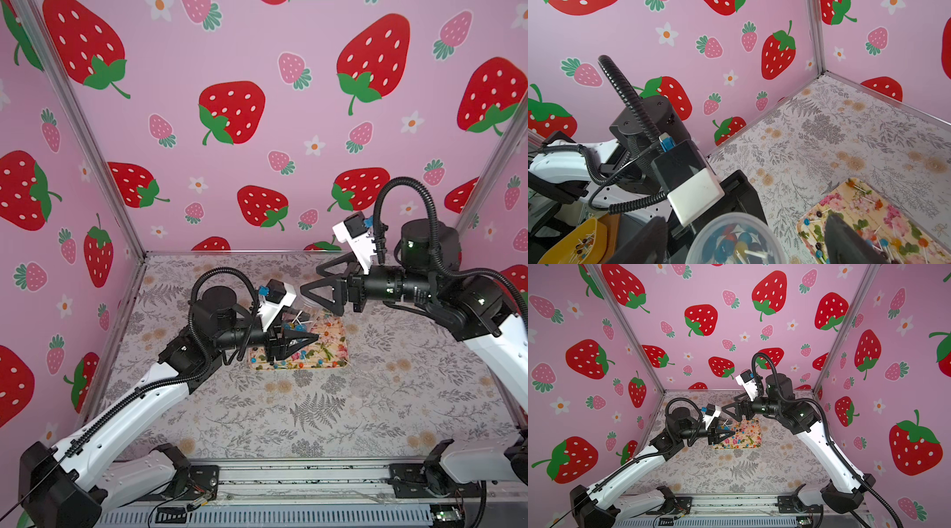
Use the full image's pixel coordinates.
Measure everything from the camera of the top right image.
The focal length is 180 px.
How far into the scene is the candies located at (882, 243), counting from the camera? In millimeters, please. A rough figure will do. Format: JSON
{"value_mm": 403}
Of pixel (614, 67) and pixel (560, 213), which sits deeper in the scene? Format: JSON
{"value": "pixel (560, 213)"}
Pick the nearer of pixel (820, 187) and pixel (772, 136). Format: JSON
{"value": "pixel (820, 187)"}
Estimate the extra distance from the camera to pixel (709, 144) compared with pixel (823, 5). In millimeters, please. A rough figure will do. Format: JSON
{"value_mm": 186}
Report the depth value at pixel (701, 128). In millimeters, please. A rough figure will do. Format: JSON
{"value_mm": 792}
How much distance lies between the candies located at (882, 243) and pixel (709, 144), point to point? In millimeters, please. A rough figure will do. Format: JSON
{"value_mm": 660}
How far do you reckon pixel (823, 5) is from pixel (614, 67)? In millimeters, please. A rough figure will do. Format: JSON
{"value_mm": 772}
